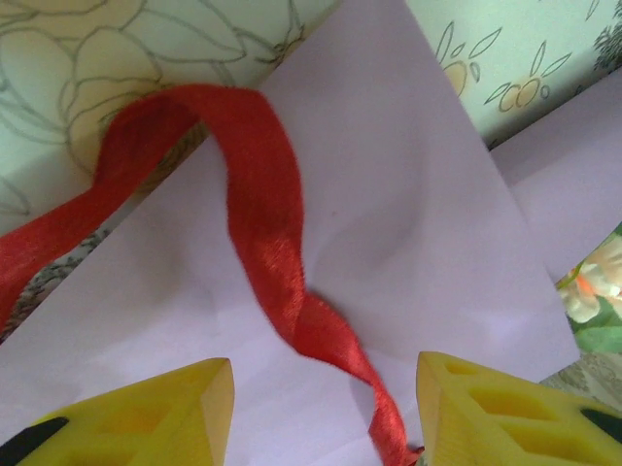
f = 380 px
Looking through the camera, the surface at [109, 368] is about 11 cm away.
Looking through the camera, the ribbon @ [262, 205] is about 9 cm away.
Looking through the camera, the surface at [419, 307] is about 13 cm away.
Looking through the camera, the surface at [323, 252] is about 11 cm away.
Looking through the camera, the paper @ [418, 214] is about 11 cm away.
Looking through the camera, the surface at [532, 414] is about 7 cm away.
